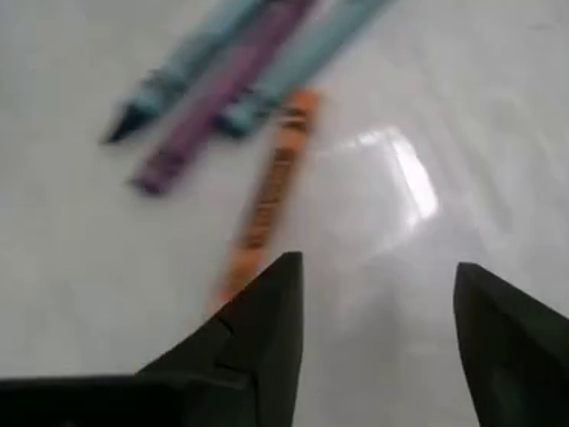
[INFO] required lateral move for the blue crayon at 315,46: left
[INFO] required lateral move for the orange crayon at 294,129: left
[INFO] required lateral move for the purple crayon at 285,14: left
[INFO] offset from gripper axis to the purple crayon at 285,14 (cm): left: 2.5, up: 5.6
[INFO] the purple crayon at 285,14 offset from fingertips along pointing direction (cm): 6.1
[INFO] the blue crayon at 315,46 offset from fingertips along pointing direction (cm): 5.6
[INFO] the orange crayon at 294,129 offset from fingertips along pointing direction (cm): 4.5
